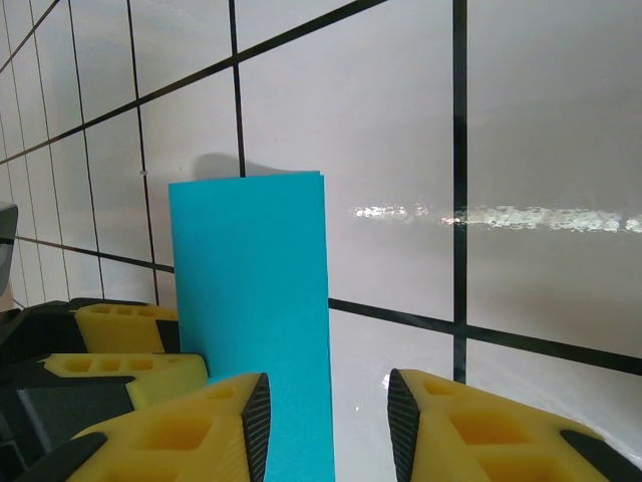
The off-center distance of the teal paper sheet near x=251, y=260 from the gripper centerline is 3.2 centimetres to the left.
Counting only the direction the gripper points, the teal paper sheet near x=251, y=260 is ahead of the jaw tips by 8.3 centimetres.
